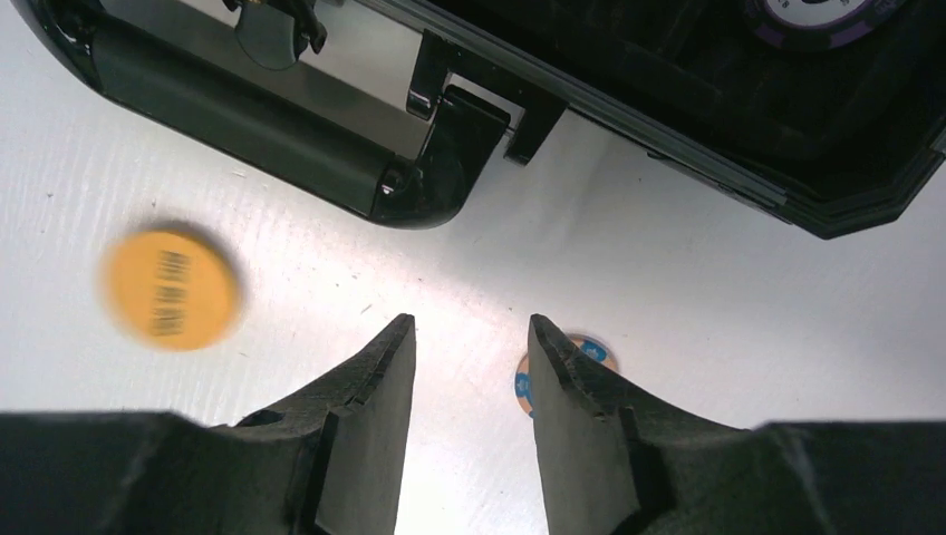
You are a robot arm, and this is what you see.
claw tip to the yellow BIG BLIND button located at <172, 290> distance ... 4.6 inches
